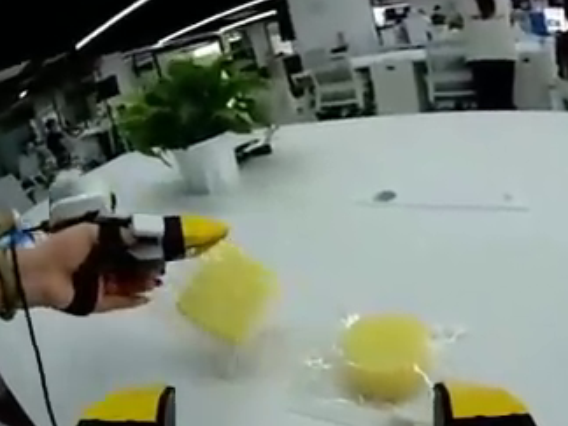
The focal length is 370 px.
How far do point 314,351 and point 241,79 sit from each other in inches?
25.80

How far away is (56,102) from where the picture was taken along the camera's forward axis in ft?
16.916

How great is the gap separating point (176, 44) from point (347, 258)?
19.351 ft

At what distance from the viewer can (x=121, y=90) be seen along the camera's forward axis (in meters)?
5.481

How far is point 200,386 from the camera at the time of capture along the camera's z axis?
353mm

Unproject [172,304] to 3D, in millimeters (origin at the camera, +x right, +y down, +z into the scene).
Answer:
(-162, 131, 509)

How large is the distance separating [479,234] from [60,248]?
501mm

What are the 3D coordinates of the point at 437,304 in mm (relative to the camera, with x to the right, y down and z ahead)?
(166, 99, 370)

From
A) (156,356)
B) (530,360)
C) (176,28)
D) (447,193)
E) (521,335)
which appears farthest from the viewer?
(176,28)

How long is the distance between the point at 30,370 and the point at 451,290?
59.9 centimetres

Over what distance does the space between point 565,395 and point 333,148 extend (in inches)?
32.80

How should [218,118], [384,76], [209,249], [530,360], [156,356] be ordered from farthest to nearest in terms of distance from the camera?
[384,76] > [218,118] > [156,356] > [209,249] > [530,360]

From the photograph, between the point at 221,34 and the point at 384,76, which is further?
the point at 221,34

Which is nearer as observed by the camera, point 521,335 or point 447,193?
point 521,335

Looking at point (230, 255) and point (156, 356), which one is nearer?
point (230, 255)

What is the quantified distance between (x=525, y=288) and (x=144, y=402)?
399 mm

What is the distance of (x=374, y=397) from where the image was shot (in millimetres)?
286

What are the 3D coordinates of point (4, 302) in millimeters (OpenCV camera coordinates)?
(-244, 74, 247)

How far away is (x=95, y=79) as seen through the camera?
535.9cm

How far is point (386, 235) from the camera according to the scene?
521 millimetres

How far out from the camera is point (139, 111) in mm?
817

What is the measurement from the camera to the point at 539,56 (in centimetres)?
229.4

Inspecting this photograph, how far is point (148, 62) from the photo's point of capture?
212.63 inches
